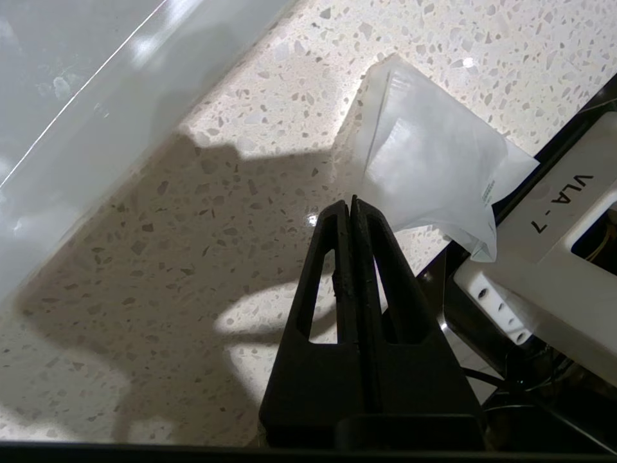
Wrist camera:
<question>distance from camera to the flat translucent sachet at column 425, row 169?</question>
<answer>15.9 centimeters</answer>
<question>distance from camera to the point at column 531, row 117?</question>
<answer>19.0 centimeters</answer>
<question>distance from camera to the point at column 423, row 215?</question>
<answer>16.3 centimeters</answer>
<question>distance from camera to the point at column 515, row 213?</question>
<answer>33.7 centimeters</answer>
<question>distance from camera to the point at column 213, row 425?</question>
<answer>19.4 centimeters</answer>
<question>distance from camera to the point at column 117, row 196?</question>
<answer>13.5 centimeters</answer>
